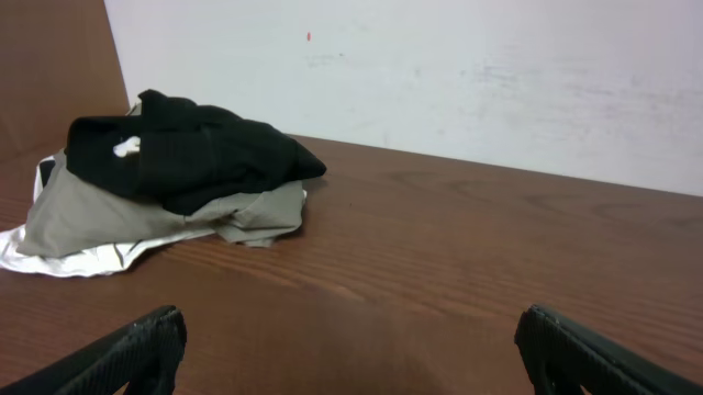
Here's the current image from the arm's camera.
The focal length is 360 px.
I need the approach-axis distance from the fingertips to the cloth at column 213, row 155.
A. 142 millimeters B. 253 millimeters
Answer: B
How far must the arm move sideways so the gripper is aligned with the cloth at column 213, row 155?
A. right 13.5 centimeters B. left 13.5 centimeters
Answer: B
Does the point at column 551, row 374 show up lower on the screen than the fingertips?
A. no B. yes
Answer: B
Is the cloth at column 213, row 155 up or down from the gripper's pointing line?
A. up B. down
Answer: B
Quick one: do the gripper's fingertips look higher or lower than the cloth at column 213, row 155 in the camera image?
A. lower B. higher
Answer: A
